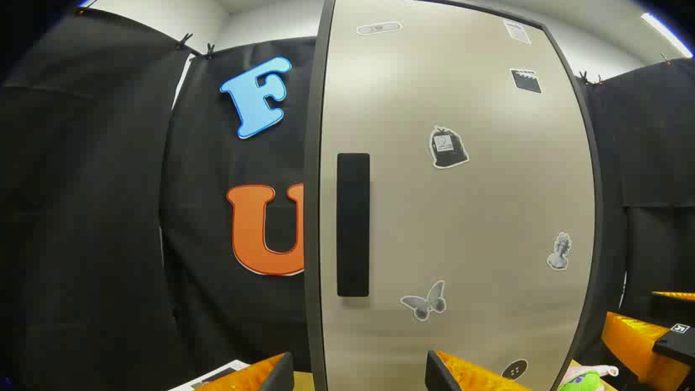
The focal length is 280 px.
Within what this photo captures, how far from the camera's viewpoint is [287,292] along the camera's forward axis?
74.3 centimetres

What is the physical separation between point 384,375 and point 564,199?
0.31 m

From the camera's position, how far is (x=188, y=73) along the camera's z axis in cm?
86.4

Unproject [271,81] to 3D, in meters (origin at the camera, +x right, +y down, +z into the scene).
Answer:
(-0.276, -0.477, 0.878)

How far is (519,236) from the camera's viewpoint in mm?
240

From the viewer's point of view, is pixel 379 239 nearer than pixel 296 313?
Yes

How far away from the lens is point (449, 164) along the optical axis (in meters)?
0.25

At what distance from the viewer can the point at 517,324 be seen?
227 millimetres

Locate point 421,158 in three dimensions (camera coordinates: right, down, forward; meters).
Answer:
(0.071, -0.043, 0.256)

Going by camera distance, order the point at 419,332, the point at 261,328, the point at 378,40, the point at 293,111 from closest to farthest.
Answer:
the point at 419,332, the point at 378,40, the point at 261,328, the point at 293,111

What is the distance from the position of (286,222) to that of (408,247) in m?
0.59

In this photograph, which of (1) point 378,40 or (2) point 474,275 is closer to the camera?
(2) point 474,275

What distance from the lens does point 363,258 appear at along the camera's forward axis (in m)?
0.24

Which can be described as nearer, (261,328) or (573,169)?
(573,169)

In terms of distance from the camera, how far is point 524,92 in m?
0.26

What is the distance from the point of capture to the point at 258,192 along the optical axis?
2.644 feet

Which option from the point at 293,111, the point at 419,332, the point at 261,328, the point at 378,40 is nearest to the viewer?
the point at 419,332

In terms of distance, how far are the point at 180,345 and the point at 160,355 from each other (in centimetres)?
10.0

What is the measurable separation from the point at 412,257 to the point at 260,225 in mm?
633

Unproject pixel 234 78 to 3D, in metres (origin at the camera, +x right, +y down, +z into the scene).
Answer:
(-0.432, -0.530, 0.893)

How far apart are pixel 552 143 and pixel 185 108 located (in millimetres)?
1117

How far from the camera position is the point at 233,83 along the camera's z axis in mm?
887

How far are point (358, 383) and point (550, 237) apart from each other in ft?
0.94
